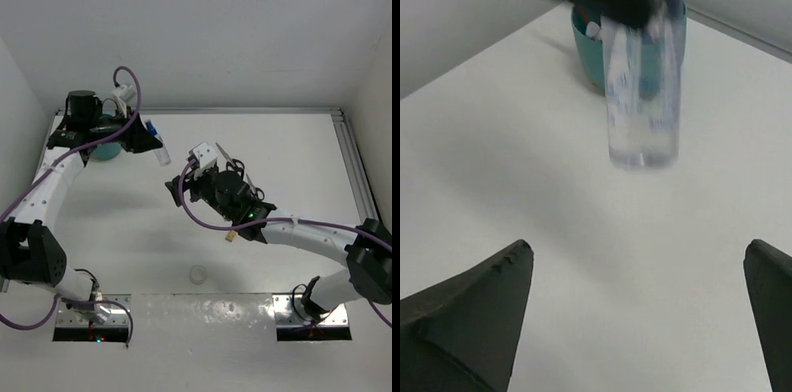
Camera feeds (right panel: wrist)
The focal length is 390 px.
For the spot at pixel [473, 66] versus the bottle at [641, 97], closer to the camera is the bottle at [641, 97].
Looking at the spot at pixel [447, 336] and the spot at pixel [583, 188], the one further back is the spot at pixel [583, 188].
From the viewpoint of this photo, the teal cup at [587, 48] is 19.1 in away.
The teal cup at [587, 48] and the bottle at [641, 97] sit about 14.2 in from each other.
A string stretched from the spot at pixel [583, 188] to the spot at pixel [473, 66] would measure 11.9 in.
